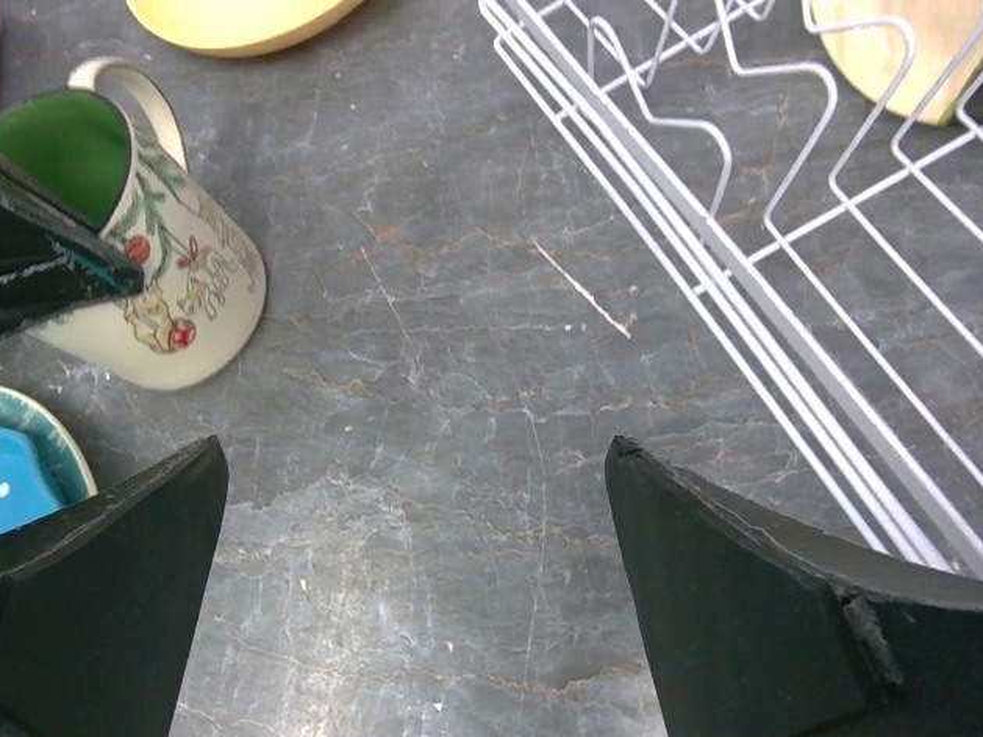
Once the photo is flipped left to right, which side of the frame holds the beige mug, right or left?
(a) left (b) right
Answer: b
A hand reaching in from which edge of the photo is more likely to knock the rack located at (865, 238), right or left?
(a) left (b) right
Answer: b
